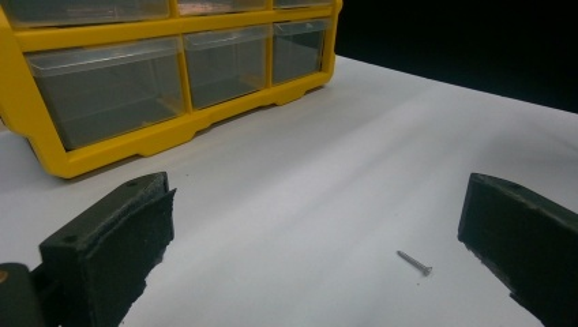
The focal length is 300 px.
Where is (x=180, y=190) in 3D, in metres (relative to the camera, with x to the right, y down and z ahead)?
(-0.095, 0.023, 0.259)

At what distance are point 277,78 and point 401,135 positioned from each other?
0.179m

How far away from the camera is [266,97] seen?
0.391 metres

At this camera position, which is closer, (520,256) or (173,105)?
(520,256)

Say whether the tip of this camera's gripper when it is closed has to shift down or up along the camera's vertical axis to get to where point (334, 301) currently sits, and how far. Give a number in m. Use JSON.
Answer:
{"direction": "down", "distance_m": 0.078}

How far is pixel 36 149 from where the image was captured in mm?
226

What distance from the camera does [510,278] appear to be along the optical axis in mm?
71

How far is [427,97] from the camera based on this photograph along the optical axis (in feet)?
1.554

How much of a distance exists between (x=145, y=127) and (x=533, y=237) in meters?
0.308

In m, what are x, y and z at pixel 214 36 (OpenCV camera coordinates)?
(-0.075, -0.129, 0.297)

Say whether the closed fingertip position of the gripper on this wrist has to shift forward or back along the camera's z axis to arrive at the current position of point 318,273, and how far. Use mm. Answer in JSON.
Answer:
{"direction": "forward", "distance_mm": 85}

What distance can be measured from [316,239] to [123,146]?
0.196 meters

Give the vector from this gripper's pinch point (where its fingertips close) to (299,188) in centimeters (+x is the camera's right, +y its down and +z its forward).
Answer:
(0.0, 1.5, 15.7)

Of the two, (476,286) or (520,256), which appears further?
(476,286)

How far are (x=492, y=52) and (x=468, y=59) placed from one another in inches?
1.37

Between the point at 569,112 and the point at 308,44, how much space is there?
1.349ft

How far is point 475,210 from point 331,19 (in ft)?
1.357

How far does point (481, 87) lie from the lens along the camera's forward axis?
496 mm

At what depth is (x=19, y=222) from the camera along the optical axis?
0.218 m

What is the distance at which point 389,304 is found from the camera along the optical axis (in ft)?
0.600

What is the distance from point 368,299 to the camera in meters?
0.185

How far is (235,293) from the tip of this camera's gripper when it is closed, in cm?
11.0

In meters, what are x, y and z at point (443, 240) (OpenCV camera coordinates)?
(0.120, 0.060, 0.228)

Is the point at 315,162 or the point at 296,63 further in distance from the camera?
the point at 296,63

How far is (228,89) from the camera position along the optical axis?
355 mm

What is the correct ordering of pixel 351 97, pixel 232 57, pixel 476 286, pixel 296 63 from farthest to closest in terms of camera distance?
pixel 351 97 > pixel 296 63 > pixel 232 57 > pixel 476 286

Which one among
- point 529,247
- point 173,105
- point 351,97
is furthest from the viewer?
point 351,97
